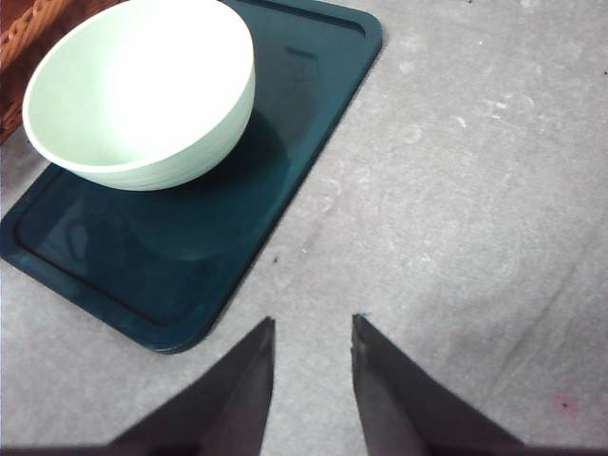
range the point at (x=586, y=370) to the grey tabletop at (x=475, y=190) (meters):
0.11
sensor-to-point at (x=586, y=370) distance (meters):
0.20
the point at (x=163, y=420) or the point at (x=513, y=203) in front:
point at (x=163, y=420)
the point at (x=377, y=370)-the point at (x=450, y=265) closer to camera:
point at (x=377, y=370)
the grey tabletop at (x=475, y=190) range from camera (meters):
0.25
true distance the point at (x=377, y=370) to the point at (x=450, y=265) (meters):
0.15
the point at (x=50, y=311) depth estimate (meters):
0.25
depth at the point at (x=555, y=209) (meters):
0.24
